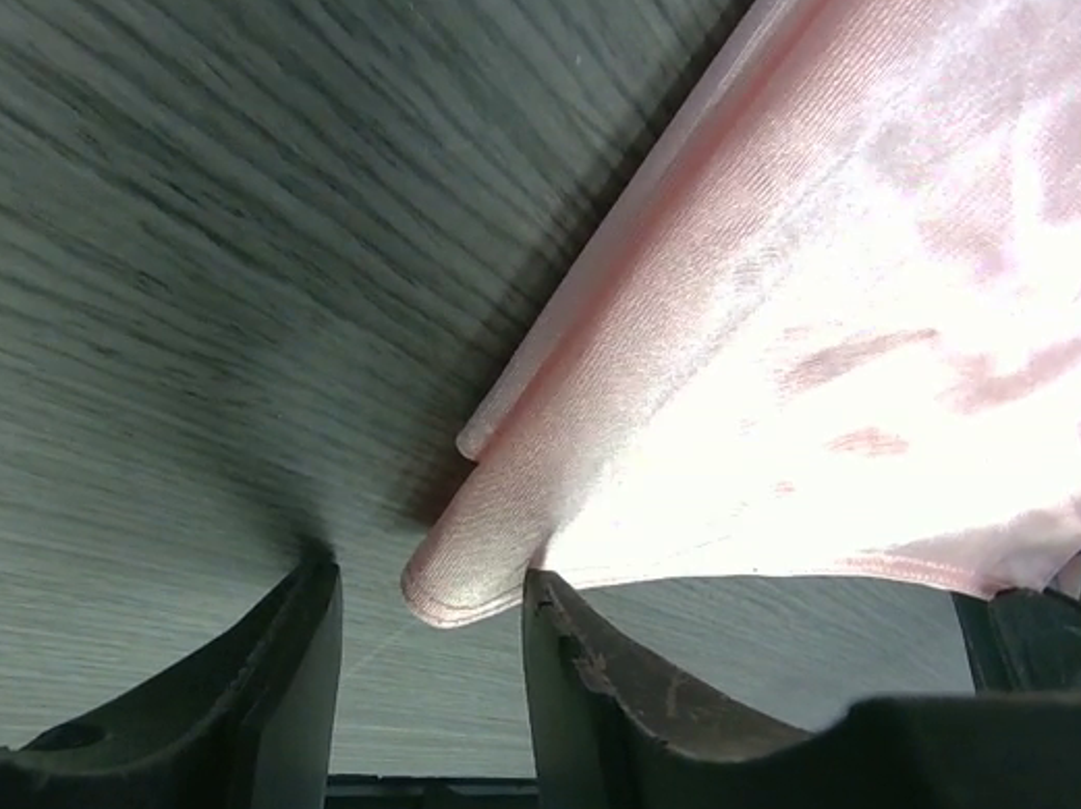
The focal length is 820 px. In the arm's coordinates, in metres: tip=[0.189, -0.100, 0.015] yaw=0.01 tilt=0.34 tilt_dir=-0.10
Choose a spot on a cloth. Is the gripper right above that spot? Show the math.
Cloth: at (820, 355)
Going straight down, the gripper lands at: (427, 579)
Gap right in the image: about 0.072 m
Gap up in the image: about 0.032 m
Image right, in the arm's axes = (cos(yaw), sin(yaw)) = (cos(0.01), sin(0.01)) = (1.000, 0.010)
Image up, in the arm's axes = (-sin(yaw), cos(yaw)) = (-0.010, 1.000)
Move = gap right * image right + gap up * image up = 0.072 * (1.000, 0.010) + 0.032 * (-0.010, 1.000) = (0.072, 0.033) m
Target = tip + move = (0.189, -0.100) + (0.072, 0.033) = (0.261, -0.067) m
Distance to move = sqrt(0.072^2 + 0.033^2) = 0.079 m
Lined up (within 0.02 m)? 0.079 >= 0.02, so no
